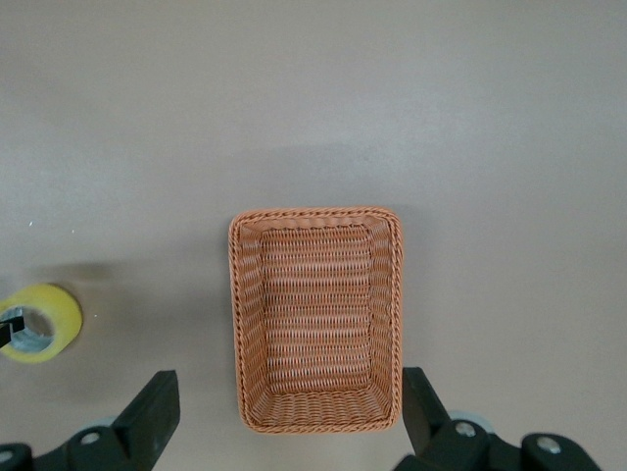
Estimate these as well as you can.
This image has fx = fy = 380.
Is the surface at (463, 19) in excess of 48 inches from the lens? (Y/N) N.
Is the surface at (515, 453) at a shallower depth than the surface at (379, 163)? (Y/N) Y.
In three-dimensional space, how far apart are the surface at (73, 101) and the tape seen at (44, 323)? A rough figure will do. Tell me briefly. Somewhere around 14 inches.
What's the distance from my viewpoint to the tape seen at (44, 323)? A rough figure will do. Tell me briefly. It's roughly 24 inches from the lens.
